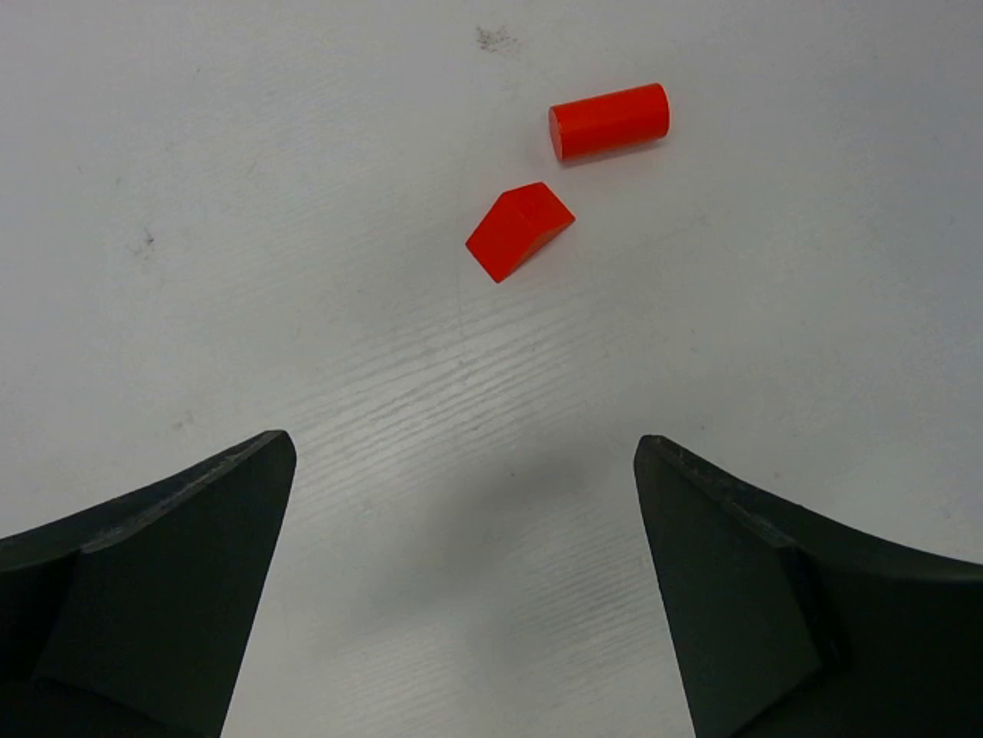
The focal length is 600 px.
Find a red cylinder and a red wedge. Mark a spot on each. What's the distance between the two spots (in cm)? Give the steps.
Red cylinder: pixel (610, 122), depth ~ 26.3 cm
Red wedge: pixel (519, 231), depth ~ 26.0 cm
Offset in the image plane ~ 6.3 cm
Depth offset = 26.3 - 26.0 = 0.3 cm
Distance = sqrt(offset in the image plane**2 + depth offset**2) = sqrt(6.3**2 + 0.3**2) = 6.3 cm
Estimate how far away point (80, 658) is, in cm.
7.4
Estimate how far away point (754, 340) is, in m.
0.27
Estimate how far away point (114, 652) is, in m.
0.08
